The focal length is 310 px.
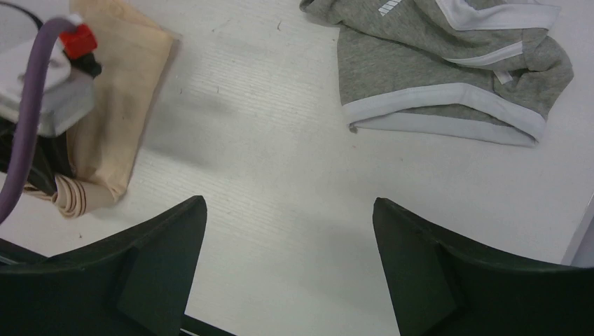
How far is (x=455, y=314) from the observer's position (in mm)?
75

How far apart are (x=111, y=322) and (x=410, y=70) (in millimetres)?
281

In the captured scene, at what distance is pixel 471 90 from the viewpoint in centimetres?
27.1

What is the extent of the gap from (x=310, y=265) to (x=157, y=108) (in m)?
0.23

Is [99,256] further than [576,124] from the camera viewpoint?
No

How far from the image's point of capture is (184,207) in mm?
125

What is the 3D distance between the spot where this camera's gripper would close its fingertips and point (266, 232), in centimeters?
16.9

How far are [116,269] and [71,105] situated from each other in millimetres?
168

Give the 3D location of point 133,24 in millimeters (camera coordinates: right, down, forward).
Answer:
(-165, -146, 308)

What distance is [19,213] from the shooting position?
1.096 ft

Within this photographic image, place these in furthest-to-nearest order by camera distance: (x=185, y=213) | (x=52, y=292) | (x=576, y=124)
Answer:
1. (x=576, y=124)
2. (x=185, y=213)
3. (x=52, y=292)

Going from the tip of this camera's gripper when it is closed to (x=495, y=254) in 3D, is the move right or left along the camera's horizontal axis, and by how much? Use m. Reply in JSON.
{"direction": "right", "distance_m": 0.056}

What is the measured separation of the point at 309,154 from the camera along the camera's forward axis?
0.986 feet

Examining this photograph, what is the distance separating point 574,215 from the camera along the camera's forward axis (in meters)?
0.28

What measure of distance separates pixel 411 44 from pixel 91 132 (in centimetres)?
33.1

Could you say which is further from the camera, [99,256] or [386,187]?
[386,187]

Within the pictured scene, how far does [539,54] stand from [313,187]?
21.5 centimetres

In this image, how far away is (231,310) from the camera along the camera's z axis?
0.32m

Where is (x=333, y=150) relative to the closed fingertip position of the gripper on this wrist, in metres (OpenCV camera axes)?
(0.041, -0.035, 0.149)

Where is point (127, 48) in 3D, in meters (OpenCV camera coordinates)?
(-0.172, -0.123, 0.310)

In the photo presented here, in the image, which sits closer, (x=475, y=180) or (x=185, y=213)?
(x=185, y=213)

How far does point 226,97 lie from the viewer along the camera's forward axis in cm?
30.5

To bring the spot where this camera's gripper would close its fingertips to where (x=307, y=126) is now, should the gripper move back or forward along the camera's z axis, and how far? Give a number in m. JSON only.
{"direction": "forward", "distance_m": 0.150}

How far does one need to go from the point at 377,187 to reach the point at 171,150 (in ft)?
0.69

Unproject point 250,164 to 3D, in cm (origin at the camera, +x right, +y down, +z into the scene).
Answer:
(-4.5, -0.3, 30.6)

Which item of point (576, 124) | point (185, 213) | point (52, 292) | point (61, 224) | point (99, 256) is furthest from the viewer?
point (61, 224)

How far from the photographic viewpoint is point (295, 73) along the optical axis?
0.30 m
